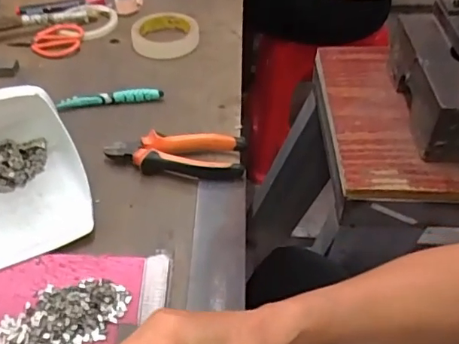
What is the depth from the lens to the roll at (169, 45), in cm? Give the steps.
Edge pixels: (130, 35), (199, 35)
True span parallel to the image plane ≈ 10.2 cm
Span in pixels = 199 - 130 = 69 px
Focal length ≈ 500 px
Distance = focal length * true span / span in pixels = 500 * 10.2 / 69 = 73.9 cm
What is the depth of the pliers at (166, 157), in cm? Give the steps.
Edge pixels: (106, 156), (241, 164)
True span parallel to the image plane ≈ 14.8 cm
Span in pixels = sqrt((241 - 106)^2 + (164 - 156)^2) = 135 px
Distance = focal length * true span / span in pixels = 500 * 14.8 / 135 = 54.8 cm
